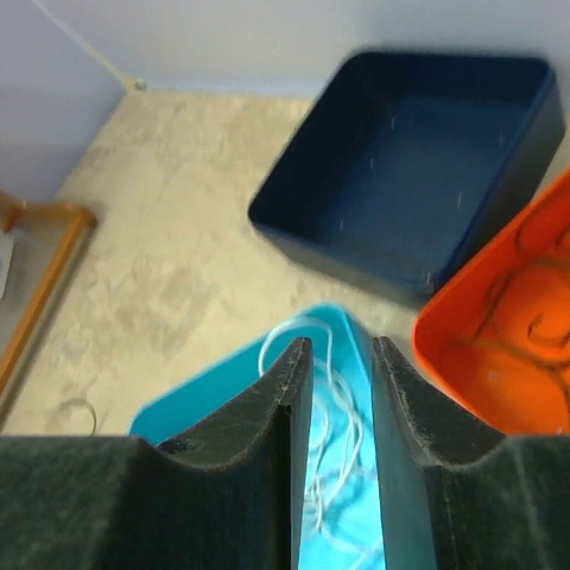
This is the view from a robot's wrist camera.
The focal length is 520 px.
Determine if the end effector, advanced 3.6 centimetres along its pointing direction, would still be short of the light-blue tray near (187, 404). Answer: yes
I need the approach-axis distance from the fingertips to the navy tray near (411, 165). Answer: 26.8 centimetres
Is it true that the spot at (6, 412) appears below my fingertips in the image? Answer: yes
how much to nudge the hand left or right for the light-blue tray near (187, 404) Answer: 11.4 centimetres left
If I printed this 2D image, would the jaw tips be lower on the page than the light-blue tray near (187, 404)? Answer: no
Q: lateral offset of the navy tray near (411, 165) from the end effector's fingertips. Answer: 5.6 centimetres right
